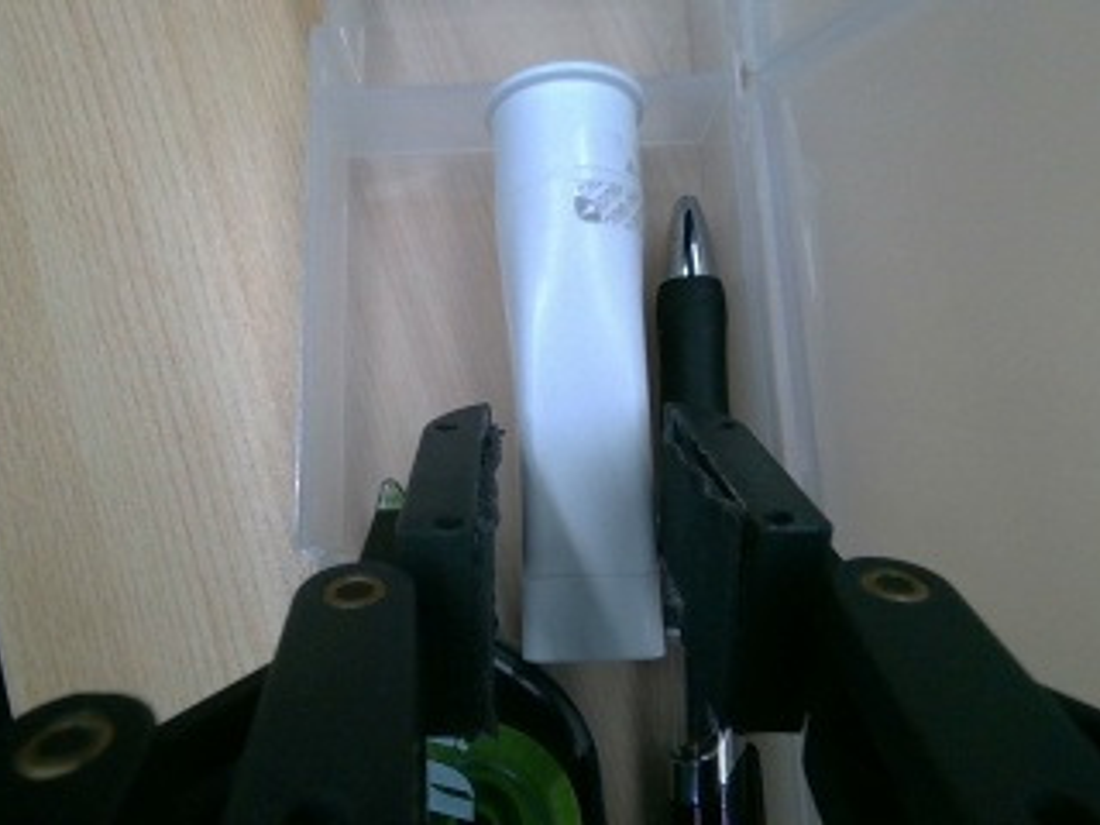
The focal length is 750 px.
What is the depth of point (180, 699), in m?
0.12
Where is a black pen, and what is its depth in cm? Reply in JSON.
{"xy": [689, 328], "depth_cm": 12.3}
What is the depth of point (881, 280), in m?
0.14
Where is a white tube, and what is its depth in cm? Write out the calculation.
Pixel: (579, 311)
Endpoints: (563, 67), (587, 657)
Size in the image = sqrt((587 - 563)**2 + (657 - 67)**2) = 590 px
Real size ~ 6.9 cm
Depth = focal length * real size / size in the image = 750 * 6.9 / 590 = 8.8 cm
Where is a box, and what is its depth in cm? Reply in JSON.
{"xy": [324, 345], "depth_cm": 13.4}
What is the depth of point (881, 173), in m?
0.14
